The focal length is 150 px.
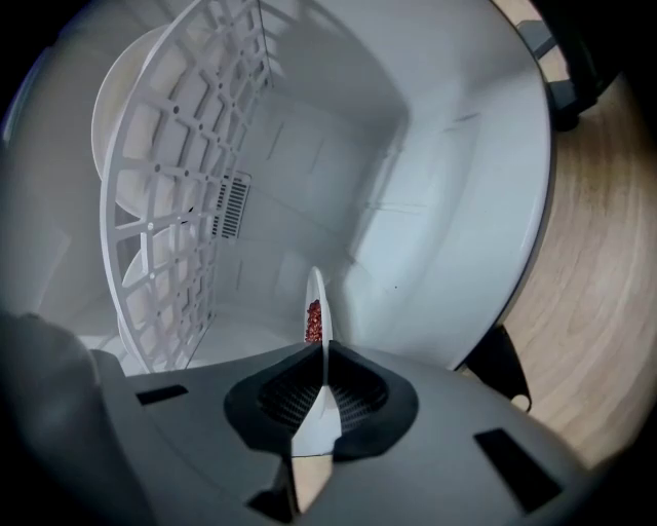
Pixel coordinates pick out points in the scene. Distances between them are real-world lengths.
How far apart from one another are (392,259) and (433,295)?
44 mm

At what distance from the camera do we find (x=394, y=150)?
14.0 cm

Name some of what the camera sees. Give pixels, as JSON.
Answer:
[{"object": "plate", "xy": [109, 110]}, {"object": "white wire shelf", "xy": [184, 207]}]

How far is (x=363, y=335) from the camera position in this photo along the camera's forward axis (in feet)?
0.38

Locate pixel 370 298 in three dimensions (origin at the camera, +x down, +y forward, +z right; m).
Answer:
(0.027, 0.123, 0.035)

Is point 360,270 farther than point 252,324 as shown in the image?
No

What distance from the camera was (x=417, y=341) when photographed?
7.2 centimetres

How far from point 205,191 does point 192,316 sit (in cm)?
14.8

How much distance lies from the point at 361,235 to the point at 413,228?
0.242ft

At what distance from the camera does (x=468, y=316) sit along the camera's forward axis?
0.05m

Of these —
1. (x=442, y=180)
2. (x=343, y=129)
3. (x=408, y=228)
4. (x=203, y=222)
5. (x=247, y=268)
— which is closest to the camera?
(x=442, y=180)

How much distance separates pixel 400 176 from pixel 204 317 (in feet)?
1.01

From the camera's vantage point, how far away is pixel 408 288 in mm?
89

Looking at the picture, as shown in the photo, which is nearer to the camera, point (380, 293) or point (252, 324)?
point (380, 293)

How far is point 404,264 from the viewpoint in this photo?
0.317ft

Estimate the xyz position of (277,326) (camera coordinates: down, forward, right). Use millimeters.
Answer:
(112, 266, -92)

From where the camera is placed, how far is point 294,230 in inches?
8.59

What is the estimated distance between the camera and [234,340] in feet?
0.68
